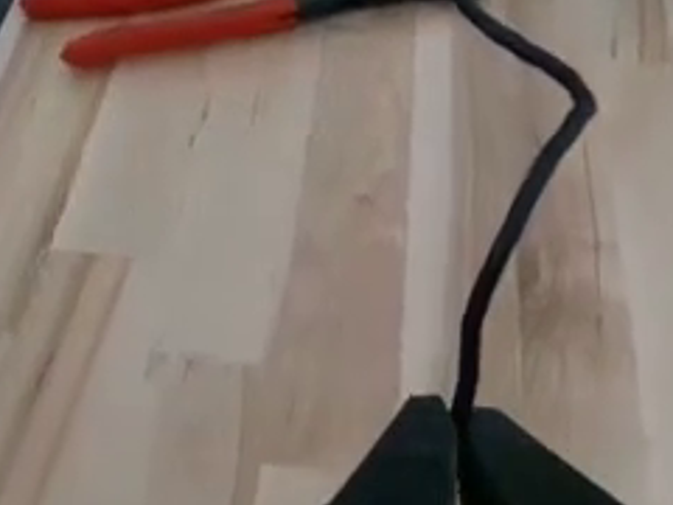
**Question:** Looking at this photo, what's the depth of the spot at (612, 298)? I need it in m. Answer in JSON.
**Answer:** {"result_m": 0.348}

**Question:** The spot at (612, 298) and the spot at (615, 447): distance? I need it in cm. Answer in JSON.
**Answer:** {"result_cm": 6.5}

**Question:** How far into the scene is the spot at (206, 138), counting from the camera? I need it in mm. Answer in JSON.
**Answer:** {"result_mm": 377}

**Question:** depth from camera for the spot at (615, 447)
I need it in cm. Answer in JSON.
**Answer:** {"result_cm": 30.8}

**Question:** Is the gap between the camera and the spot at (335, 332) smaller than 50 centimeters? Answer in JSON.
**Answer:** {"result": true}

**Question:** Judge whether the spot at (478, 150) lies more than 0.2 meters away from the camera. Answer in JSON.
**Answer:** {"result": true}

